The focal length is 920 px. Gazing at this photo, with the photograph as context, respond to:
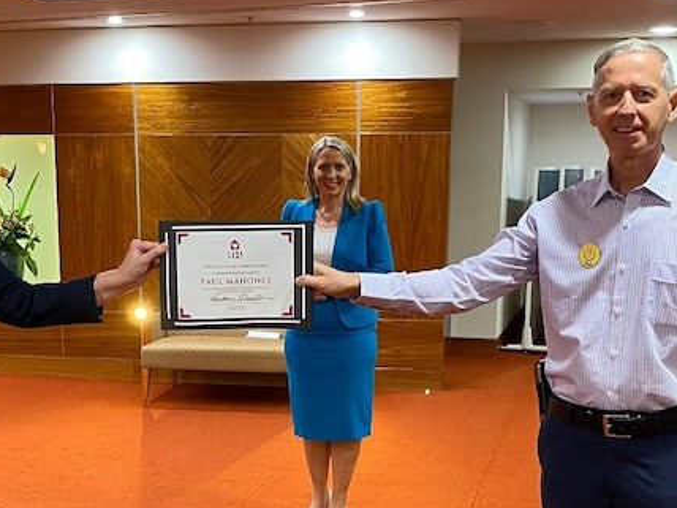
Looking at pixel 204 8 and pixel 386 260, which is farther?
pixel 204 8

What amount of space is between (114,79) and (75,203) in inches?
40.2

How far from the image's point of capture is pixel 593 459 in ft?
6.98

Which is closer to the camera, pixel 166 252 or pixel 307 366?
pixel 166 252

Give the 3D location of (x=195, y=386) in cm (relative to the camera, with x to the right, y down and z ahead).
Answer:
(-111, 103, 700)

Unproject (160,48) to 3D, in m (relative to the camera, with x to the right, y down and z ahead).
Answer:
(-1.36, -1.56, 6.98)

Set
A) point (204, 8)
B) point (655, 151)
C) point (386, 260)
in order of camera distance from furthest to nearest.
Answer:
point (204, 8) > point (386, 260) > point (655, 151)

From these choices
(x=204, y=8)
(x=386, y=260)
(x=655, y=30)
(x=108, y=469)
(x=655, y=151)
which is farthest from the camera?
(x=655, y=30)

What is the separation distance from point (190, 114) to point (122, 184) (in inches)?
30.7

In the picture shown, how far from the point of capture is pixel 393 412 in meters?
6.26

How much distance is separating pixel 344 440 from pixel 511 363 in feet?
14.0

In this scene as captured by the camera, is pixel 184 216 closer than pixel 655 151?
No

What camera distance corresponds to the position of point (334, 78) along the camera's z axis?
682cm

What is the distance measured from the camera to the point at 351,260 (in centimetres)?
376

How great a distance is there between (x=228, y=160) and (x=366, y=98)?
1.13 m

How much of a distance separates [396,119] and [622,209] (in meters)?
4.76

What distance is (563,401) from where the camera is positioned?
2.19 metres

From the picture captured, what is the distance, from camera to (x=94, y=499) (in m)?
4.44

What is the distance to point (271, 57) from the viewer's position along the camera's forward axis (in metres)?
6.86

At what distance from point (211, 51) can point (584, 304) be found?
17.3 feet

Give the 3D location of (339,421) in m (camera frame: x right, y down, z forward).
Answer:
(0.00, 0.71, 3.88)

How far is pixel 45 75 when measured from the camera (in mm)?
7153

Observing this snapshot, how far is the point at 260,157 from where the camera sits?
693 centimetres
